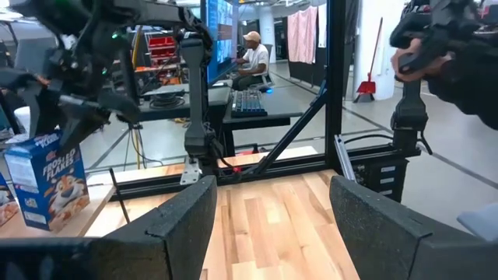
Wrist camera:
How far sideways must you move the gripper to be aligned with the blue cereal box at (x=47, y=175)? Give it in millimetres. A rough figure will do.
279 mm left
Is the blue cereal box at (x=47, y=175) still farther away than 400 mm along the line the tool tip is pointing?
nope
